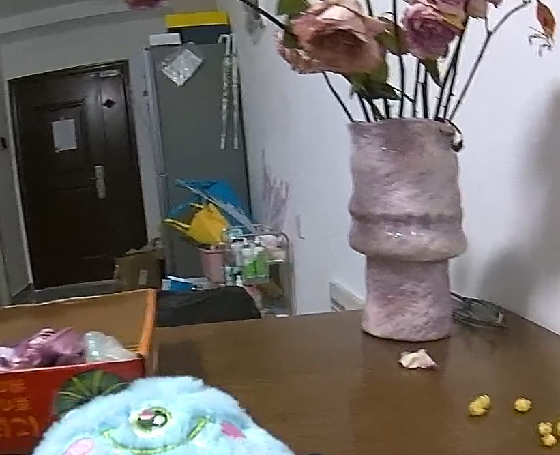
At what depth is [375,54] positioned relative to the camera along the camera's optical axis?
1.308 feet

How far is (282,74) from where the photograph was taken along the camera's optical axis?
6.607ft

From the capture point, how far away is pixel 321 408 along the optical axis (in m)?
0.401

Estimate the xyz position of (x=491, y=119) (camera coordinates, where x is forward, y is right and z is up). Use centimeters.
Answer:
(70.2, 31.7, 17.3)

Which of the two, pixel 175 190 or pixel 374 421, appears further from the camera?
pixel 175 190

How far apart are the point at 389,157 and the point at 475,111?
31.0cm

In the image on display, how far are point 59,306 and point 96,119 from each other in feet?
14.710

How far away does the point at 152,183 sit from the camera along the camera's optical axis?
15.709 ft

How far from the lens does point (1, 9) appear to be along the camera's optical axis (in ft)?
12.583

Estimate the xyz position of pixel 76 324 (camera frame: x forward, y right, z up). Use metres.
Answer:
(0.534, -0.230, -0.106)

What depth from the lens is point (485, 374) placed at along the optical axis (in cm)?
45.3

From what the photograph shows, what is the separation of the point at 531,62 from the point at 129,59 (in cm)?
460.2

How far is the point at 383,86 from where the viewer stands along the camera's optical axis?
20.39 inches

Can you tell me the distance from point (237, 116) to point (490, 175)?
2543 millimetres

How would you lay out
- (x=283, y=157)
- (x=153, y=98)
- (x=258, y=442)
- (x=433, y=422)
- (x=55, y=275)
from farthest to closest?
(x=55, y=275)
(x=153, y=98)
(x=283, y=157)
(x=433, y=422)
(x=258, y=442)

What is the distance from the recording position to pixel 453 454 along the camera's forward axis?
12.53 inches

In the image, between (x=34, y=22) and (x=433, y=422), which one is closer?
(x=433, y=422)

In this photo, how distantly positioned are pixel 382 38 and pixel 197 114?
268.8 centimetres

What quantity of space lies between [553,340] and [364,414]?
309mm

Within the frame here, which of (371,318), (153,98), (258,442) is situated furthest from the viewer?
(153,98)

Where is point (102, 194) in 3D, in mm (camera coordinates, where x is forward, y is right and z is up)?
(4681, -1673, 358)

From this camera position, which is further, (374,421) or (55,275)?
(55,275)

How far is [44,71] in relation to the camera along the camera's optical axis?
4.429m
